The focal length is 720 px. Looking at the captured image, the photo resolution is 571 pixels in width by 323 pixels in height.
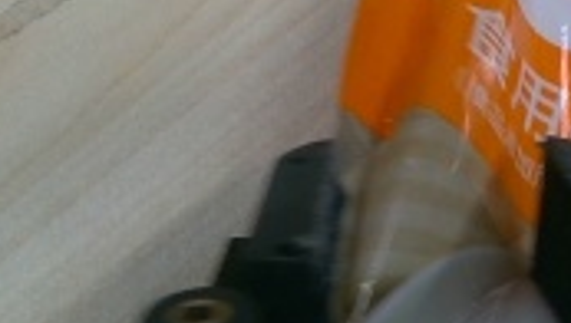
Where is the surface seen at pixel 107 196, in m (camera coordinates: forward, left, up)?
(0.127, 0.030, -0.006)

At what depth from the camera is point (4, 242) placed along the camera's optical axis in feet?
0.407

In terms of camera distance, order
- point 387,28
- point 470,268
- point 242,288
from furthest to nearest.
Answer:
point 387,28 → point 470,268 → point 242,288

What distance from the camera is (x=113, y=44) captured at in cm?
13.8

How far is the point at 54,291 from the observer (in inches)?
4.76

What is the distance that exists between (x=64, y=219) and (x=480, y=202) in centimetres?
6.9

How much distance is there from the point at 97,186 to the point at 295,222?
0.058 m

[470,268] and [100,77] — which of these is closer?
[470,268]

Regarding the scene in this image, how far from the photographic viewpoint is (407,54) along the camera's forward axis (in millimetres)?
121

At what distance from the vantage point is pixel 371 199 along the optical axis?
10.4cm

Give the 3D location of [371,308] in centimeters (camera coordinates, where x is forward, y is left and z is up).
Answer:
(9.6, -1.2, -2.0)

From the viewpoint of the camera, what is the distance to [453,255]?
0.098m

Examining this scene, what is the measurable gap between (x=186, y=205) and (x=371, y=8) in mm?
47

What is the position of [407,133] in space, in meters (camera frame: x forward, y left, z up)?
(0.109, -0.019, 0.004)

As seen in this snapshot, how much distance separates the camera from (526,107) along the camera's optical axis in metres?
0.117

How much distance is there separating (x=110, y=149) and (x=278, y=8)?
0.042 metres

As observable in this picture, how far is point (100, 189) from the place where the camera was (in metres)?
0.127

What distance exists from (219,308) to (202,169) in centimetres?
6.0

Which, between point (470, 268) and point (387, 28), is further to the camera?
point (387, 28)

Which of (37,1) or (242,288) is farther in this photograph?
(37,1)

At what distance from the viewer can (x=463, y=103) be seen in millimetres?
110

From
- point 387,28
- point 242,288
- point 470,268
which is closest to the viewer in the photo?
point 242,288

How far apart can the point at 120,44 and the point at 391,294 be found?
7.3 cm
